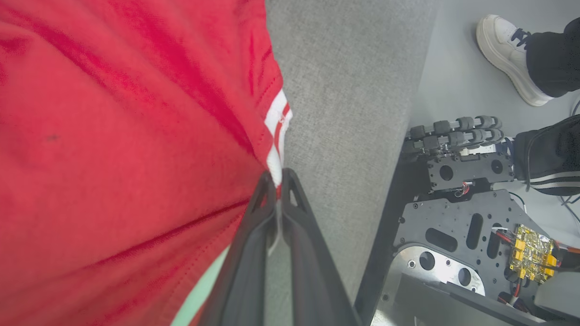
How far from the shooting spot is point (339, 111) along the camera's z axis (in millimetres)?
137

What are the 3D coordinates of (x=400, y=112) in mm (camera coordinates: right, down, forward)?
(75, -35, 156)

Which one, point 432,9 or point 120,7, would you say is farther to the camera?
point 432,9

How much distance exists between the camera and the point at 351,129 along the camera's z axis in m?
0.140

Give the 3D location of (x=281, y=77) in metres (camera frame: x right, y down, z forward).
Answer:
(-0.005, -0.047, 0.125)

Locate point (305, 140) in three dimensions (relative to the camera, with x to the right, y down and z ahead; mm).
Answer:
(8, -13, 129)

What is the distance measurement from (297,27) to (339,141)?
0.071 m

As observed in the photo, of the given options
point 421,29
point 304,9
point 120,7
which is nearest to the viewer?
point 120,7

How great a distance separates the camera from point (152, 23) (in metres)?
0.102

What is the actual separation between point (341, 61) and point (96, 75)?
4.99 inches

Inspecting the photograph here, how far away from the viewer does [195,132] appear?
0.362 feet

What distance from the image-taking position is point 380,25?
0.154 meters

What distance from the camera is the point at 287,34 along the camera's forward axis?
0.129m

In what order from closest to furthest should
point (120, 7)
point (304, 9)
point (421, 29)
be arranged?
point (120, 7), point (304, 9), point (421, 29)

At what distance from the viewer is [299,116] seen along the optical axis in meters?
0.128

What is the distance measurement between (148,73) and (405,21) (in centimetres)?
17.3

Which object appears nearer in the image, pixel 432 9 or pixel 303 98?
pixel 303 98

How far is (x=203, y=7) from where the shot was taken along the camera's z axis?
0.370 feet

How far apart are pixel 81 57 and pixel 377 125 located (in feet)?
0.518

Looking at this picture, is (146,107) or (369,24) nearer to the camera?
(146,107)

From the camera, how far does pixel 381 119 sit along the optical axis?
14.9 centimetres

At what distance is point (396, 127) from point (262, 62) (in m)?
0.097

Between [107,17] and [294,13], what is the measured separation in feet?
0.309
